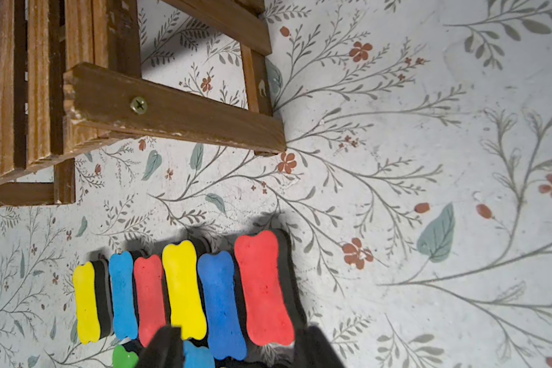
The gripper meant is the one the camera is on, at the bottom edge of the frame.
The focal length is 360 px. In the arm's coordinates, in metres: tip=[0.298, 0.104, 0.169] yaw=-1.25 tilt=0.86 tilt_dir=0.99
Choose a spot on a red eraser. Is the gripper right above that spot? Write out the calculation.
Red eraser: at (270, 327)
Spot straight below the gripper: (397, 265)
Error right in the image ≈ -0.081 m
Error up in the image ≈ -0.043 m
Image right, in the arm's axes = (cos(yaw), sin(yaw)) = (cos(-1.25), sin(-1.25)) = (0.315, -0.949)
Image up, in the arm's axes = (-sin(yaw), cos(yaw)) = (0.949, 0.315)
Move = error right · image right + error up · image up = -0.081 · (0.315, -0.949) + (-0.043) · (0.949, 0.315) = (-0.066, 0.063) m
Target = tip + move = (0.298, 0.104) + (-0.066, 0.063) = (0.232, 0.167) m
Length of the move = √((-0.066)² + 0.063²) = 0.091 m
Lined up (within 0.02 m)? 0.091 ≥ 0.02, so no
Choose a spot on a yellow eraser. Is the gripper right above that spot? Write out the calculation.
Yellow eraser: at (179, 255)
Spot straight below the gripper: (397, 265)
Error right in the image ≈ -0.168 m
Error up in the image ≈ -0.004 m
Image right, in the arm's axes = (cos(yaw), sin(yaw)) = (cos(-1.25), sin(-1.25)) = (0.315, -0.949)
Image up, in the arm's axes = (-sin(yaw), cos(yaw)) = (0.949, 0.315)
Move = error right · image right + error up · image up = -0.168 · (0.315, -0.949) + (-0.004) · (0.949, 0.315) = (-0.057, 0.158) m
Target = tip + move = (0.298, 0.104) + (-0.057, 0.158) = (0.241, 0.262) m
Length of the move = √((-0.057)² + 0.158²) = 0.168 m
Lined up (within 0.02 m)? 0.168 ≥ 0.02, so no
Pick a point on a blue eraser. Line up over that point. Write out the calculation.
Blue eraser: at (215, 268)
Spot straight below the gripper: (397, 265)
Error right in the image ≈ -0.128 m
Error up in the image ≈ -0.010 m
Image right, in the arm's axes = (cos(yaw), sin(yaw)) = (cos(-1.25), sin(-1.25)) = (0.315, -0.949)
Image up, in the arm's axes = (-sin(yaw), cos(yaw)) = (0.949, 0.315)
Move = error right · image right + error up · image up = -0.128 · (0.315, -0.949) + (-0.010) · (0.949, 0.315) = (-0.050, 0.118) m
Target = tip + move = (0.298, 0.104) + (-0.050, 0.118) = (0.248, 0.222) m
Length of the move = √((-0.050)² + 0.118²) = 0.128 m
Lined up already (within 0.02 m)? 0.128 ≥ 0.02, so no
